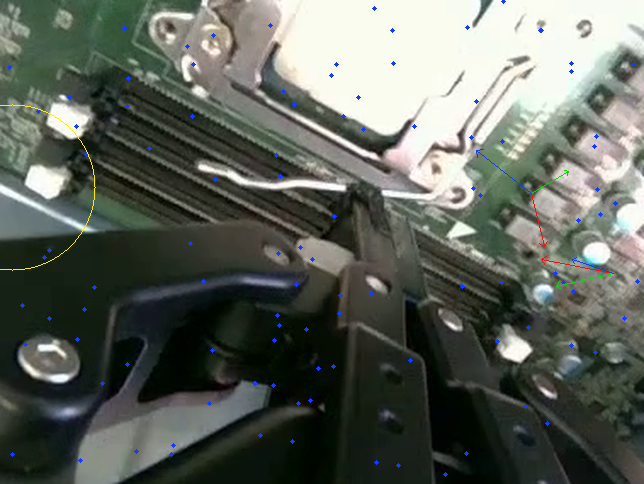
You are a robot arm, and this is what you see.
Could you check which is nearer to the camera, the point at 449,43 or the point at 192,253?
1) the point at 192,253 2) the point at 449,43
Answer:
1) the point at 192,253
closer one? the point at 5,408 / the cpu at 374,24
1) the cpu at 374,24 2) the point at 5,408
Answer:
2) the point at 5,408
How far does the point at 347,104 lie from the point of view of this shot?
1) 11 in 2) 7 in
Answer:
2) 7 in
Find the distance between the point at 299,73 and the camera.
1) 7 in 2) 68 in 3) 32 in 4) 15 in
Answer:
1) 7 in
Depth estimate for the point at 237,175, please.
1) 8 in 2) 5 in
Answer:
1) 8 in
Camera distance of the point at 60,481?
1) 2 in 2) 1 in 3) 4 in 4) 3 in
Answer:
4) 3 in
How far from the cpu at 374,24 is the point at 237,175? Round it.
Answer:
2 in
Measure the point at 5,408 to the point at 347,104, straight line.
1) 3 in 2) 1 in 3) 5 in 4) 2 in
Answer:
3) 5 in
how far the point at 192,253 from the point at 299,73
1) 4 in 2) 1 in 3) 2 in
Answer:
1) 4 in
